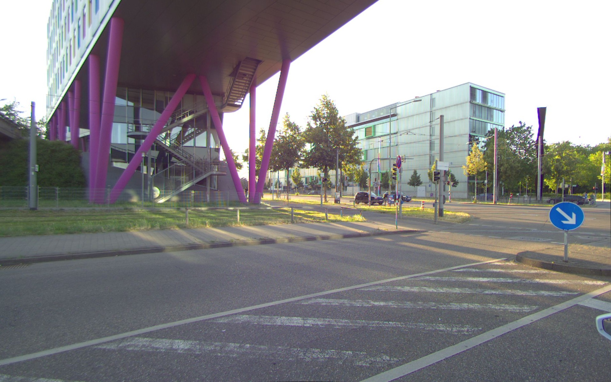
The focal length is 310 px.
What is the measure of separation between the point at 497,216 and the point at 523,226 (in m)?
4.94

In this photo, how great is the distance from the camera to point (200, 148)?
35.3m

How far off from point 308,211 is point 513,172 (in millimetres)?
61991

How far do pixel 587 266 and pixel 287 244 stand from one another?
6.98 m

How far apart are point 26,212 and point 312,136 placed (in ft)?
88.7

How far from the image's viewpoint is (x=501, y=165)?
5837 cm

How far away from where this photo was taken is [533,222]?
55.2 ft

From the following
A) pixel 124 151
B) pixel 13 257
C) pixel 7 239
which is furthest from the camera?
pixel 124 151

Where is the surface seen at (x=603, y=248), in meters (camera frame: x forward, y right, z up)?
(8.11, 7.65, -1.38)

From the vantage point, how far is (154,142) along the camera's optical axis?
103ft

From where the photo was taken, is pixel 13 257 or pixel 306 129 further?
pixel 306 129

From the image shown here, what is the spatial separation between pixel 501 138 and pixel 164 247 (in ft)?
222

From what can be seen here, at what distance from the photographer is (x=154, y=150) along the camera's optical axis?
34006 mm

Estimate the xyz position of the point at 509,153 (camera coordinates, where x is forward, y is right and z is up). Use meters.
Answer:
(62.27, 39.97, 7.58)

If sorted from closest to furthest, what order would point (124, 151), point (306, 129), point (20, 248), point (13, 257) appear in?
point (13, 257) < point (20, 248) < point (124, 151) < point (306, 129)

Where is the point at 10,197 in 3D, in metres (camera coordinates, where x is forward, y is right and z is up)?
(24.79, -23.57, -0.35)

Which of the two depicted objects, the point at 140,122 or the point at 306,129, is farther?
the point at 306,129

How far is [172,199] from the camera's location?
29.0m

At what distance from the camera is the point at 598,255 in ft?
22.2

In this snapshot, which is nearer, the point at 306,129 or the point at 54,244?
the point at 54,244

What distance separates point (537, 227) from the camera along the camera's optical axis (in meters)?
14.4

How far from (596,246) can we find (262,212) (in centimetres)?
1625

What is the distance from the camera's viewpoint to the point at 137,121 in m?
33.5
